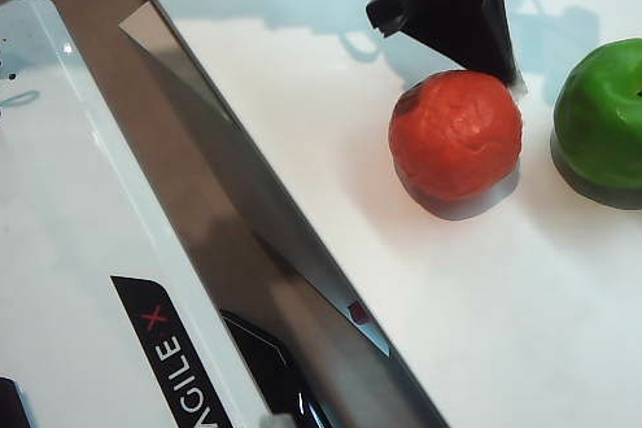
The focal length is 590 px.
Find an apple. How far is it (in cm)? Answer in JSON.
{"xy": [637, 107], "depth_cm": 29.8}
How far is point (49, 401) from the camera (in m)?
0.35
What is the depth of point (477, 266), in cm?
34.7
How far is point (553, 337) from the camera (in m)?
0.33
